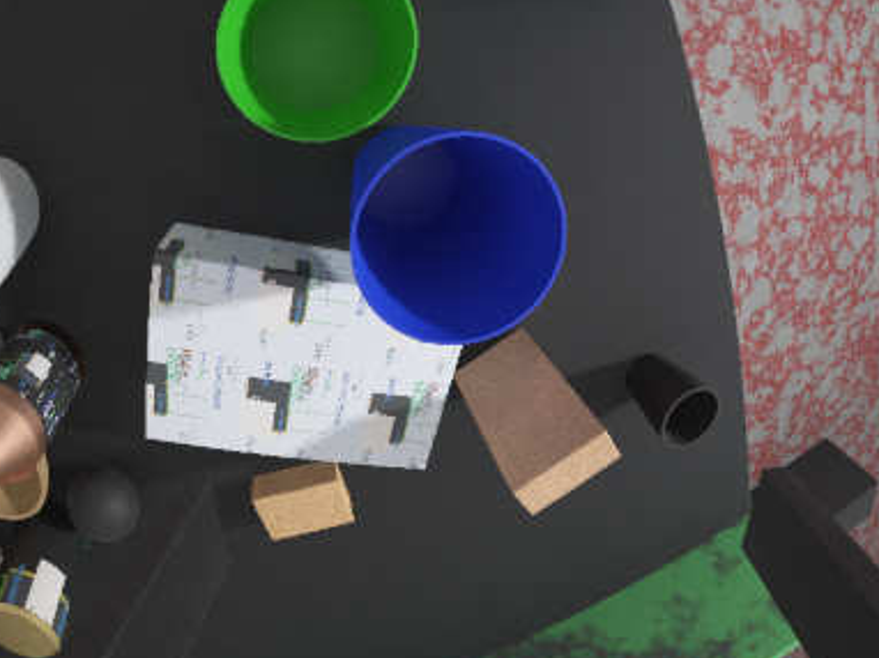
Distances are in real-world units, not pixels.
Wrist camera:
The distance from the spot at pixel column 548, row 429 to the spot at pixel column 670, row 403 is 126 millimetres.
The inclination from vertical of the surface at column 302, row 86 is 90°.
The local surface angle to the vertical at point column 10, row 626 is 90°.
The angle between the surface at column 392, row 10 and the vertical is 6°.
